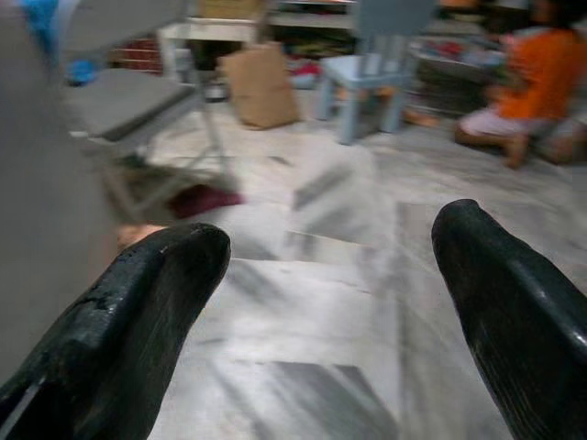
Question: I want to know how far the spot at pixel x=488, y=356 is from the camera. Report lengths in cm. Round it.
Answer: 7 cm

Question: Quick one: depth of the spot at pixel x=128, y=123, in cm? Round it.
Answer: 92 cm

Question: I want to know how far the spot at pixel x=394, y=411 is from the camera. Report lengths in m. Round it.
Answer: 0.80 m

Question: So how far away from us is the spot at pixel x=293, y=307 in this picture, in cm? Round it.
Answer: 97 cm

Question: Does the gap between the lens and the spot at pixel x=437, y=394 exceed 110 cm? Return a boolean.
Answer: false

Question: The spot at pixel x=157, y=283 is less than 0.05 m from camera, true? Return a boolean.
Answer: false

